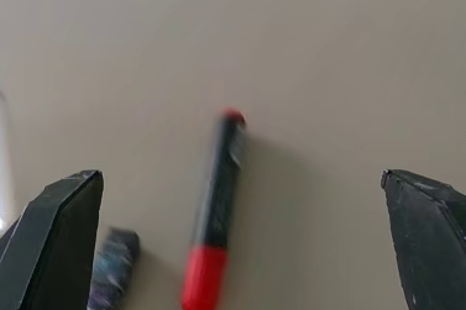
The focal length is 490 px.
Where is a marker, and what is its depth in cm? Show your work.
Pixel: (207, 259)
Edges: (199, 211), (230, 218)
Apparent size = sqrt((230 - 199)^2 + (218 - 211)^2) = 32 px
Actual size: about 1.5 cm
Depth = focal length * actual size / apparent size = 490 * 1.5 / 32 = 23.0 cm
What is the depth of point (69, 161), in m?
0.29
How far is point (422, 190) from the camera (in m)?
0.10
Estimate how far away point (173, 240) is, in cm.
24.9
